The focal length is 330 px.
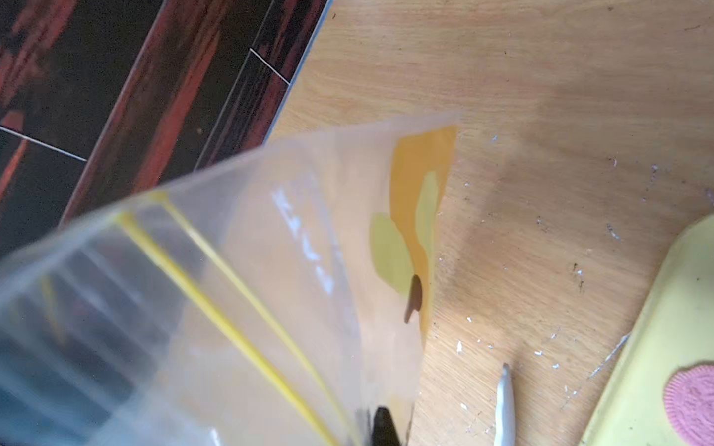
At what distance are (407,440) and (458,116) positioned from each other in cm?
25.4

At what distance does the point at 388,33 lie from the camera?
39.0cm

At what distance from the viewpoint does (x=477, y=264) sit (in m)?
0.253

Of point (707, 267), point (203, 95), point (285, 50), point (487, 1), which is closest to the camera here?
point (707, 267)

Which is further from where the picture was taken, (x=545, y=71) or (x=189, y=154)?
(x=189, y=154)

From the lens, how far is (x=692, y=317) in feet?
0.575

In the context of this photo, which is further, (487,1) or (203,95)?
(203,95)

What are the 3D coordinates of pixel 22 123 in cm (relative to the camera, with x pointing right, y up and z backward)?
(-35.9, 9.9, -37.0)

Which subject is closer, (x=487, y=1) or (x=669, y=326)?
(x=669, y=326)

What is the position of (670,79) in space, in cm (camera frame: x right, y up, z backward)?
(20.5, 8.8, -21.6)

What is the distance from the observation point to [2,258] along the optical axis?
39.8 cm

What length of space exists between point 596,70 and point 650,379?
0.650 ft

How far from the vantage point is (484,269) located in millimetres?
248

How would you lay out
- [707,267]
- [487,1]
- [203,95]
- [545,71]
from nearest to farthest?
[707,267] < [545,71] < [487,1] < [203,95]

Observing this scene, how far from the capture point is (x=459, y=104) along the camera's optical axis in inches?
12.01

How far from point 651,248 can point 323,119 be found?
1.111 feet

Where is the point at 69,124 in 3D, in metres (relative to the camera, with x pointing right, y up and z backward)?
(-0.328, 0.104, -0.394)

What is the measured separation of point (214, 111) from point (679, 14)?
49.0cm

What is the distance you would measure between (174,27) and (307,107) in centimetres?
18.0

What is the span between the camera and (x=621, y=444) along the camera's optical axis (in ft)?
0.577

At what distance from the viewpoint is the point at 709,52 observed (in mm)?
208

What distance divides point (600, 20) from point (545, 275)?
7.39 inches

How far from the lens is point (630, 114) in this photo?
0.731 ft
